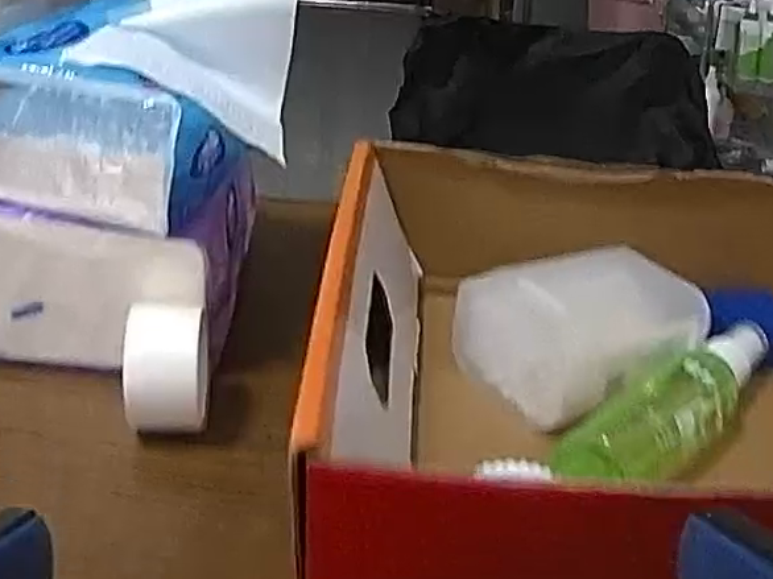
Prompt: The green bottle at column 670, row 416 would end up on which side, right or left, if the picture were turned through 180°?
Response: left

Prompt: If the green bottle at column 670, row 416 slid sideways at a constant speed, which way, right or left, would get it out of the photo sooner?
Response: right

